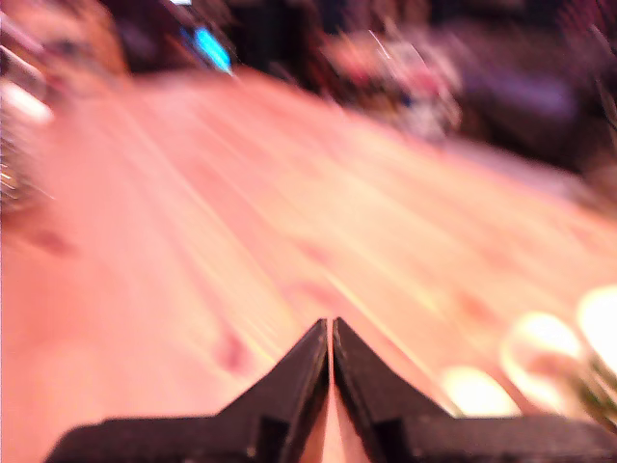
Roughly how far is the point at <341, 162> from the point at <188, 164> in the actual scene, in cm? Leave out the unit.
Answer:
17.1
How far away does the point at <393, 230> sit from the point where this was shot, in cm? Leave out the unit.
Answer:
39.0
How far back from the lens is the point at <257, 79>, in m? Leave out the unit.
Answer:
0.747
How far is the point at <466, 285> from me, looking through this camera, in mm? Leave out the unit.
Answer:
333
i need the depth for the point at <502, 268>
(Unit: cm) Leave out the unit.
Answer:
35.1
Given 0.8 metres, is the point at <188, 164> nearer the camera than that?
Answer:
Yes
